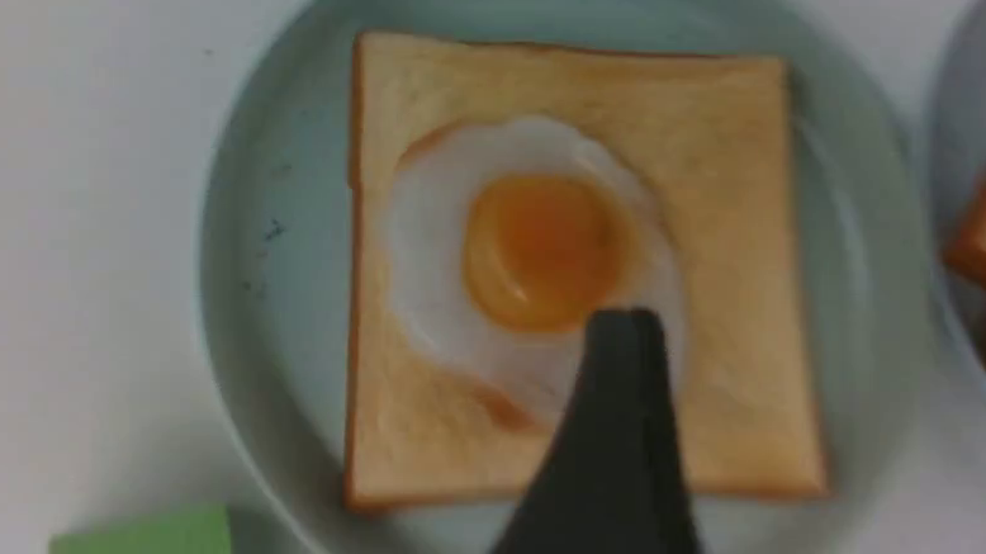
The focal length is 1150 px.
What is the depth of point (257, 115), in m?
0.28
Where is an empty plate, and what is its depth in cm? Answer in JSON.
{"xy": [259, 199], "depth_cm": 27.5}
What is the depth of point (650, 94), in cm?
29.0
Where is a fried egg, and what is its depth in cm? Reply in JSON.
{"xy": [536, 250], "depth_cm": 25.9}
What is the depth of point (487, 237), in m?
0.26
